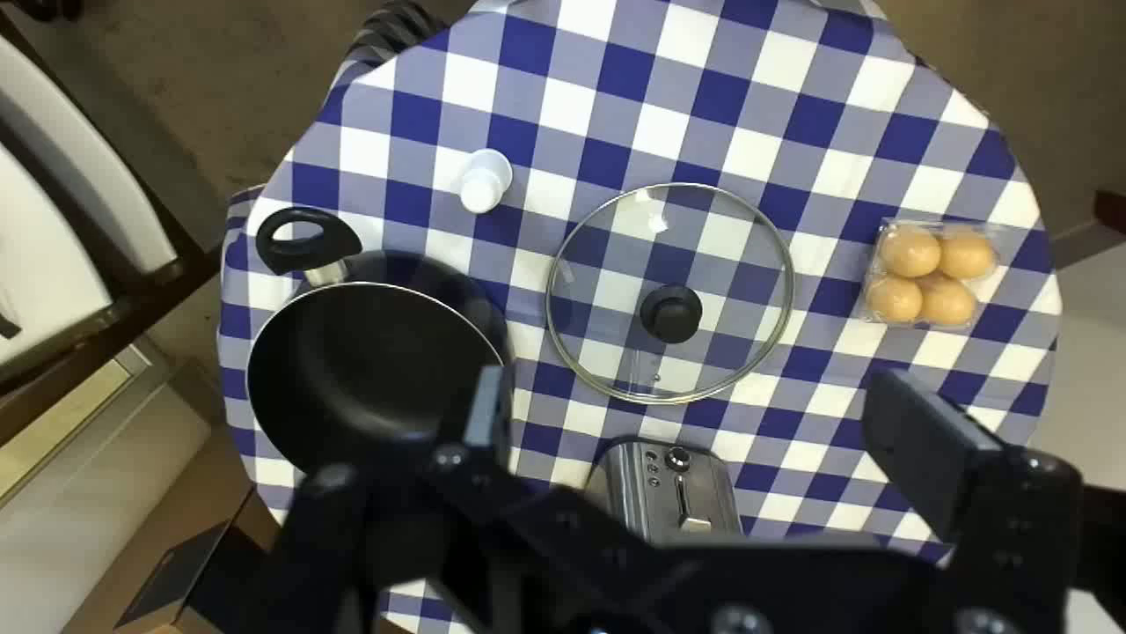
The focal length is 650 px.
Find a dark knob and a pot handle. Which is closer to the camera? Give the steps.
Dark knob: pixel (670, 306), depth: about 61.0 cm
Pot handle: pixel (303, 254), depth: about 51.5 cm
Compare the depths: 51.5 < 61.0
Closer to the camera: pot handle
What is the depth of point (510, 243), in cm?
63.2
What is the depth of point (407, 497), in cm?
11.4
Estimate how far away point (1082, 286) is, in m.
1.274
